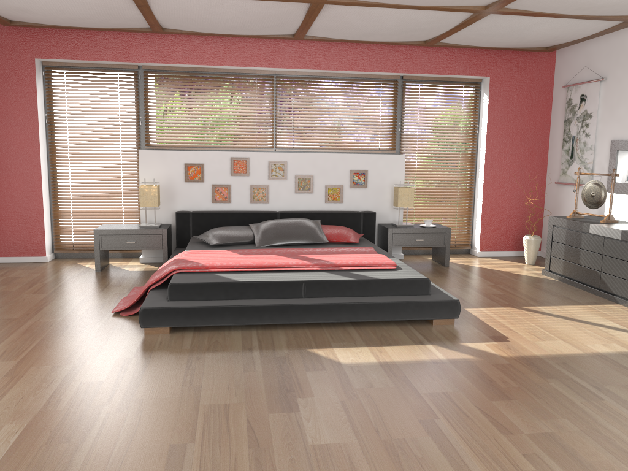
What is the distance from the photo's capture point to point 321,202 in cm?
606

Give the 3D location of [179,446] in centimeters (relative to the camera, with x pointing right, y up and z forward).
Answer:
(-55, -86, 221)

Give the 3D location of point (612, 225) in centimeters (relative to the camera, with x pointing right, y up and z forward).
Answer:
(260, 8, 475)

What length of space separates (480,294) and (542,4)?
238 cm

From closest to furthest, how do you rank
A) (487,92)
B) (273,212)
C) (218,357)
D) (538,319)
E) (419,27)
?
(218,357) → (538,319) → (419,27) → (273,212) → (487,92)

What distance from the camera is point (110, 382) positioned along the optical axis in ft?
9.21

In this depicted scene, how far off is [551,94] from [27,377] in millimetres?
6054

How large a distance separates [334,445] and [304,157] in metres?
4.11

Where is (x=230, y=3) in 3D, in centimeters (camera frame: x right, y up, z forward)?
(-66, 184, 430)

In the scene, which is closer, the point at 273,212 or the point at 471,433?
the point at 471,433

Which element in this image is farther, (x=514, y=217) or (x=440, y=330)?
(x=514, y=217)

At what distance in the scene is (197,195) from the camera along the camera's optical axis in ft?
19.2

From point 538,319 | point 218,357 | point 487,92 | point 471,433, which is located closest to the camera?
point 471,433

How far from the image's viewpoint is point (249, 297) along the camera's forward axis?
375 cm

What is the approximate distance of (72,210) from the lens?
19.7ft

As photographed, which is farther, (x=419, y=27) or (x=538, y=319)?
(x=419, y=27)

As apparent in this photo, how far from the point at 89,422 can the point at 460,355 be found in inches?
81.4

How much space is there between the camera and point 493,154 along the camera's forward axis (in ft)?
20.9

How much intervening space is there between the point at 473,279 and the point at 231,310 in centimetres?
271

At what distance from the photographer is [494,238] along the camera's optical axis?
6.54m

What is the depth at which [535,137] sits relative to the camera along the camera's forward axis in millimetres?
6433

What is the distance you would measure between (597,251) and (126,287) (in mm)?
4155

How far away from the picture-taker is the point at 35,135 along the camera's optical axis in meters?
5.61
